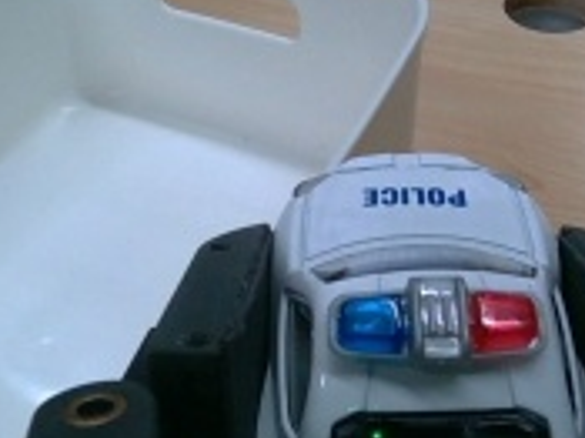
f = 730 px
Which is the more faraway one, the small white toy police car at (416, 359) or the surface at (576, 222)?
The surface at (576, 222)
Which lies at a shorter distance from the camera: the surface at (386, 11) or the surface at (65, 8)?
The surface at (386, 11)
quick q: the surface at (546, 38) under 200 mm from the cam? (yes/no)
No
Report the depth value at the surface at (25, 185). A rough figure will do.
Approx. 329 mm
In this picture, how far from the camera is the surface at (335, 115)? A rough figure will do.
Approx. 294 mm
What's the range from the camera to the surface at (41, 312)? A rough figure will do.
Approx. 281 mm
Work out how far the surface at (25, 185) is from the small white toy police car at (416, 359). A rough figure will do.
Approx. 291 mm
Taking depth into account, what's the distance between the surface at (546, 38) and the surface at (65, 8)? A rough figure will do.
Approx. 230 mm
